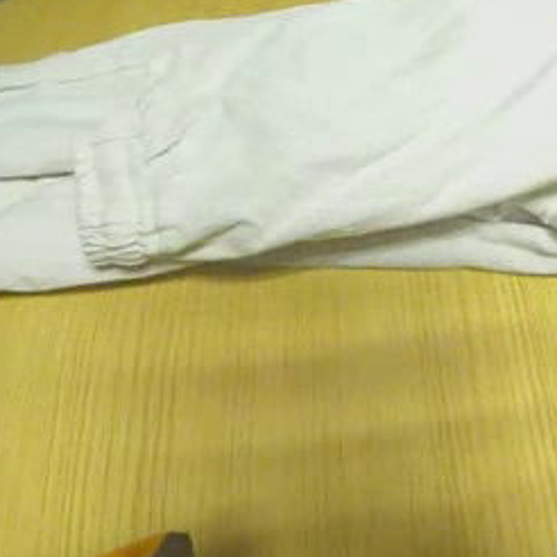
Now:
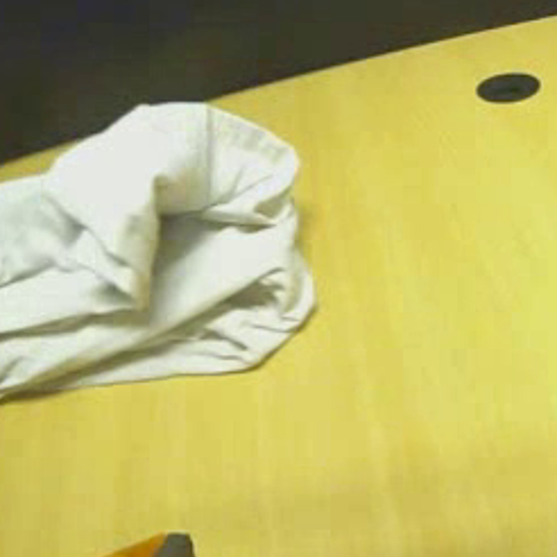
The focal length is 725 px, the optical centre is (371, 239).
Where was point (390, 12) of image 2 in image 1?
out of view
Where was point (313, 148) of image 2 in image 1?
out of view
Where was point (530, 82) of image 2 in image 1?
out of view
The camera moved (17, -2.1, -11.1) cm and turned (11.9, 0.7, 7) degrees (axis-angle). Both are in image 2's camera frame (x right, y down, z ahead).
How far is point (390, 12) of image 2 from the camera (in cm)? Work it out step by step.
Same point in image 1: out of view, so can't triangulate
Depth ≈ 69.0 cm
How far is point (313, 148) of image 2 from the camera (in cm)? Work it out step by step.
Same point in image 1: out of view, so can't triangulate
Depth ≈ 60.3 cm
